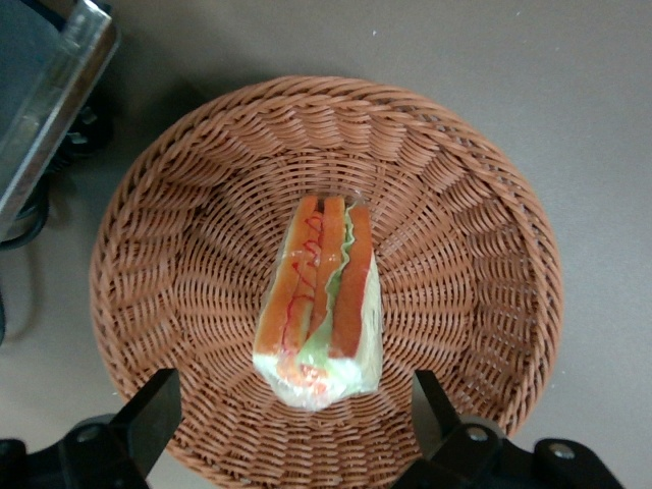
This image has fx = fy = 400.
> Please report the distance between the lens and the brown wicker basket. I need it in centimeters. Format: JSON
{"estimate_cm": 28.1}
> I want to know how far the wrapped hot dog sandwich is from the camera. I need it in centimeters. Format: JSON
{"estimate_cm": 16.3}
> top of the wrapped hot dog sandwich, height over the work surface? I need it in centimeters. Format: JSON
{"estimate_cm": 13.6}
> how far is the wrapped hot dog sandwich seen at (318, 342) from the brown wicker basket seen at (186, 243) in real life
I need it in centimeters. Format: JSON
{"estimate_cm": 15.9}
